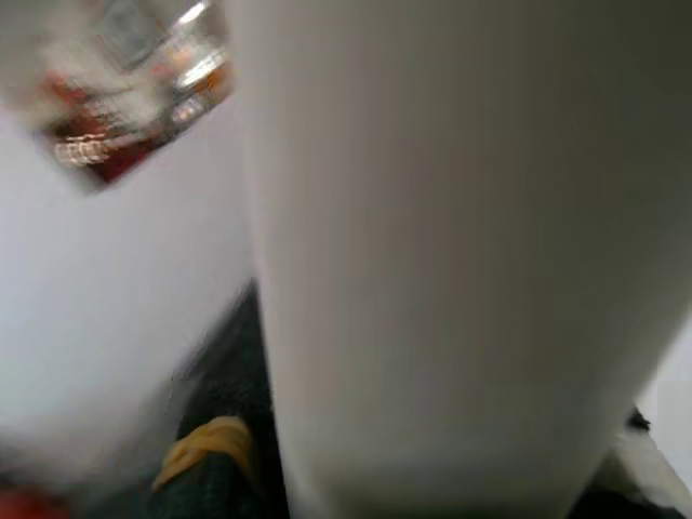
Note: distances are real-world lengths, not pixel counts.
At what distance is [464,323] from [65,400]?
0.97m

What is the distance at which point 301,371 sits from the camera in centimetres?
6.0

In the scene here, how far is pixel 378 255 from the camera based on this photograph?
0.05 meters

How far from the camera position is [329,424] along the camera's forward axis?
0.200 feet

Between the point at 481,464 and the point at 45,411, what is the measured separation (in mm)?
969

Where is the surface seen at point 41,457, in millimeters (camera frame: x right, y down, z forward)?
(-553, 371, 791)

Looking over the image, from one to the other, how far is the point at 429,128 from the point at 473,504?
0.188 feet

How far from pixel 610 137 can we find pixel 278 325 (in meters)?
0.04

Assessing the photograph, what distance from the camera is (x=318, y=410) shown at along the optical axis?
61 mm

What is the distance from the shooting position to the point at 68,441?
803 millimetres

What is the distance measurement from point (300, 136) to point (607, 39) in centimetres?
2.9

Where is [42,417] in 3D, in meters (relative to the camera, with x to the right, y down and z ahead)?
(-0.556, 0.301, 0.796)

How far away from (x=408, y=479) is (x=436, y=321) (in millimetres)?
29

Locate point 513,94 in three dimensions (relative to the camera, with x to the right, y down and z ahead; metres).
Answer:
(0.015, -0.014, 0.040)

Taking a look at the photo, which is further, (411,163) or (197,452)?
(197,452)

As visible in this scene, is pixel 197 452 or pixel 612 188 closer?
pixel 612 188

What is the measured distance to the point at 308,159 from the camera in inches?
1.85

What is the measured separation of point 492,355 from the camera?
0.167ft

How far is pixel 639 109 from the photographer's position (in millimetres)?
39

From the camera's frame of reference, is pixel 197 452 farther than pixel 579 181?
Yes

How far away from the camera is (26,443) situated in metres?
0.79
